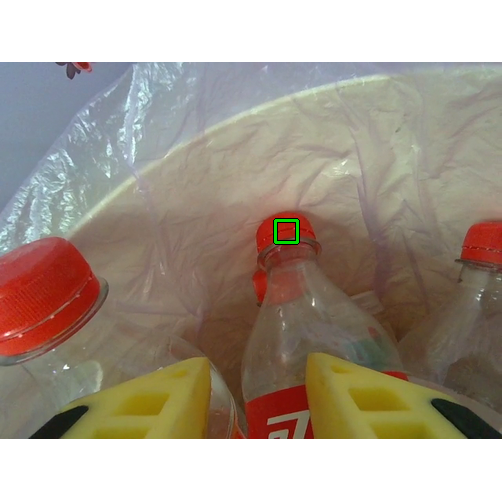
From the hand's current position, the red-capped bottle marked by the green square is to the right.
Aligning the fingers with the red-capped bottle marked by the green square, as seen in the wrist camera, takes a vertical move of 2.1 cm up.
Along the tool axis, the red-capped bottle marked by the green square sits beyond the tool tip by 6.3 cm.
